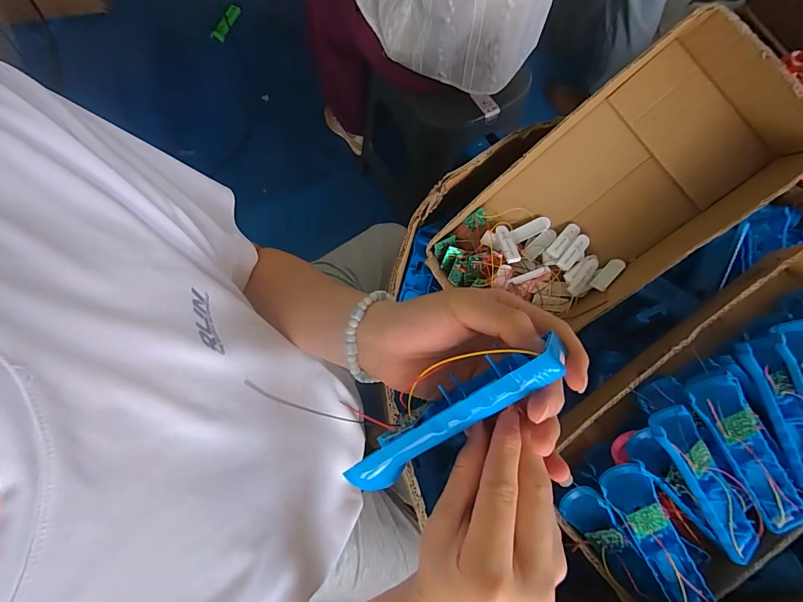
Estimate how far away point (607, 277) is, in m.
0.545
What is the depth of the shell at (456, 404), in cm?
23.0
